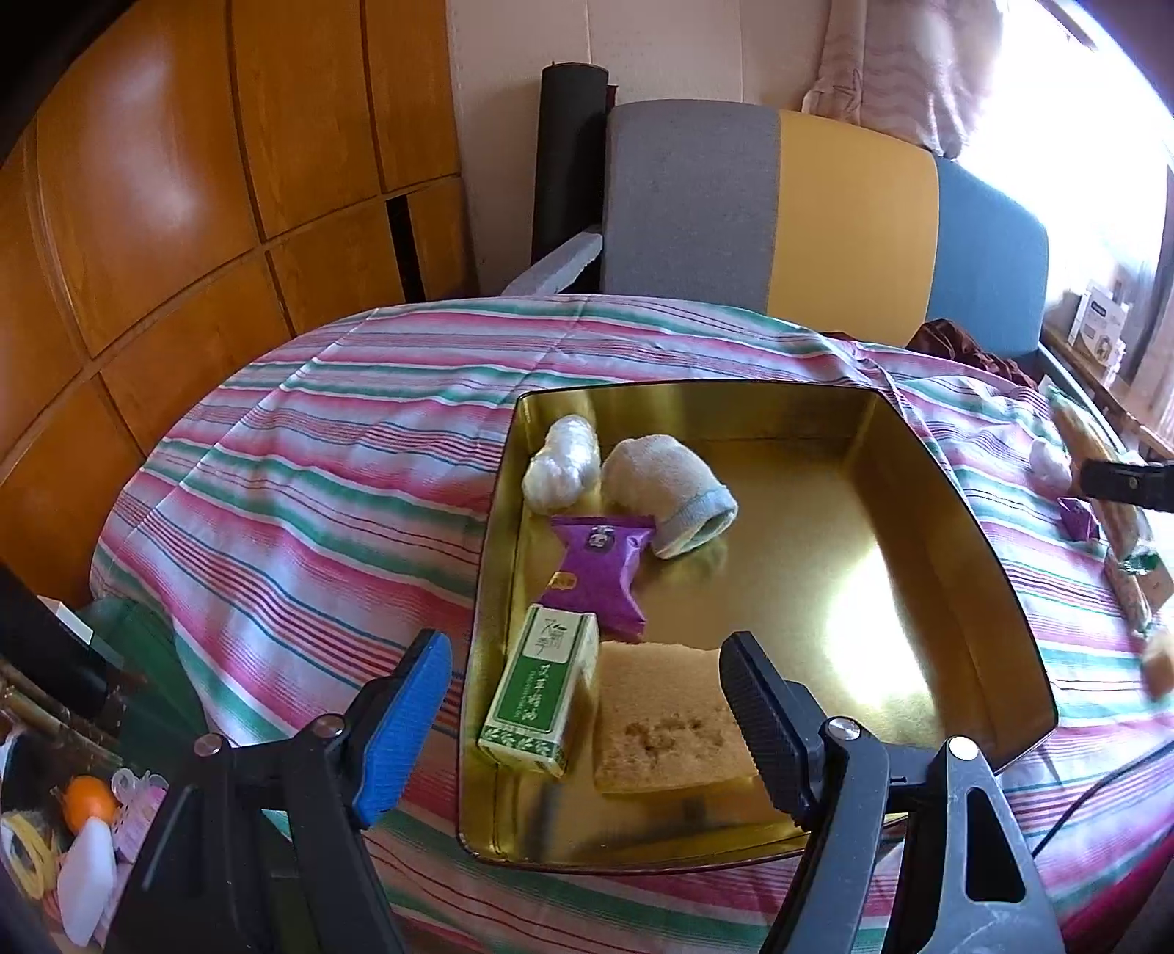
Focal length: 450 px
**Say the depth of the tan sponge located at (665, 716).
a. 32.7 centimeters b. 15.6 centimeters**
b.

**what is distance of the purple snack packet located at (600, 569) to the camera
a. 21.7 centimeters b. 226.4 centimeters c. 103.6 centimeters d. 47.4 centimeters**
a.

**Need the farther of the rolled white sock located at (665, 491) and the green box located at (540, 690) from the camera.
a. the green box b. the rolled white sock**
b.

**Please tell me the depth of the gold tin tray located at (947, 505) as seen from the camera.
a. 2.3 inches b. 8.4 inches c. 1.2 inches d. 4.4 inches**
b.

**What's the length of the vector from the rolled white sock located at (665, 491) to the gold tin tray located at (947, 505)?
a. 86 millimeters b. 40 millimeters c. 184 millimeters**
c.

